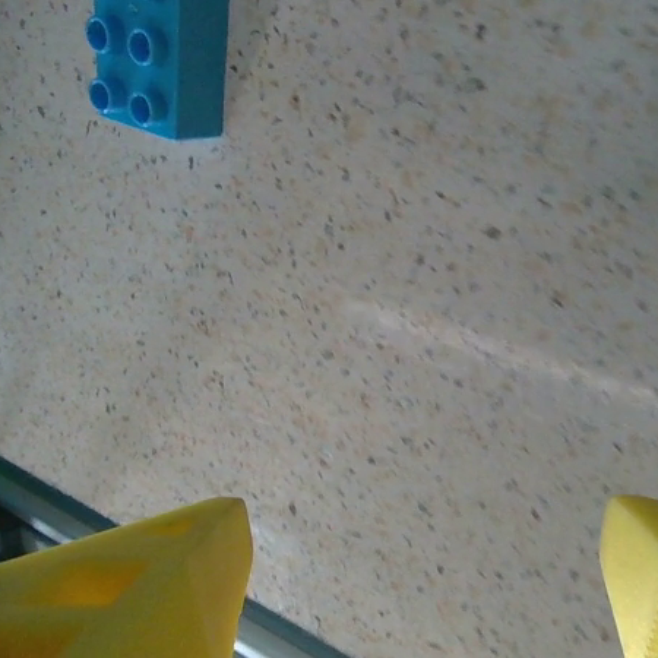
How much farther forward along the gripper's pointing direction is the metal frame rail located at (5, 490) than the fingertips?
It's 17.8 cm.
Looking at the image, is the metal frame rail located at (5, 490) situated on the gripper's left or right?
From what I can see, left.
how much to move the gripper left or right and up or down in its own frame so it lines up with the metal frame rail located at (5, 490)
Move 23.9 cm to the left and 16.4 cm down.
